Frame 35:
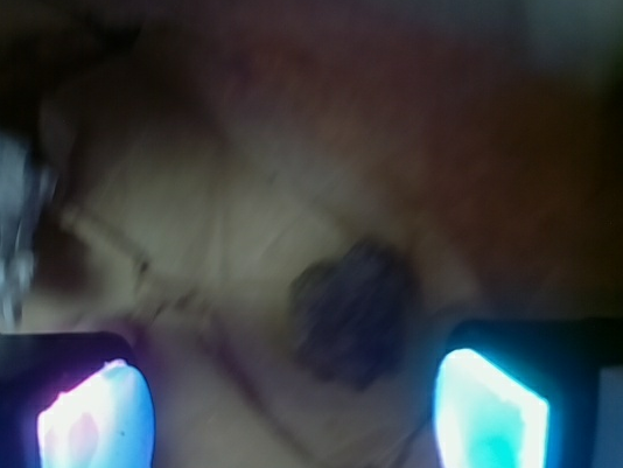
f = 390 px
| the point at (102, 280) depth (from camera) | 11.2 cm |
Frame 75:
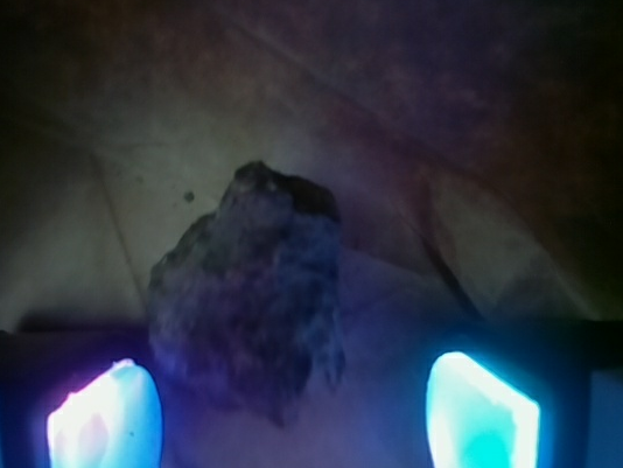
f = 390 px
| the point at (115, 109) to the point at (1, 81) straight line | 2.6 cm |
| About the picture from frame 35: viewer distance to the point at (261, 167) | 12.5 cm |
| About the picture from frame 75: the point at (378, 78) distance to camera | 8.5 cm |
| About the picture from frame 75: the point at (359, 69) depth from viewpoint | 8.4 cm |
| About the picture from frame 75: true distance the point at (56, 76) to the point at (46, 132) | 1.3 cm |
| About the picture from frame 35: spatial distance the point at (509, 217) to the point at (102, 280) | 12.7 cm |
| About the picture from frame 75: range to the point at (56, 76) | 7.6 cm |
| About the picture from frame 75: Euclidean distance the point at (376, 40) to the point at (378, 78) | 0.8 cm |
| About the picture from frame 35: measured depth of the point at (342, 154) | 12.5 cm |
